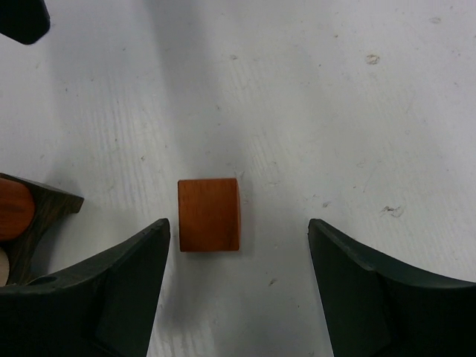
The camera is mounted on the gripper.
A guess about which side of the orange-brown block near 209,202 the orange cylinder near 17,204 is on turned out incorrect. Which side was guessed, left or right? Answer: right
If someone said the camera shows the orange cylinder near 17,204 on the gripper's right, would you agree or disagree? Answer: disagree
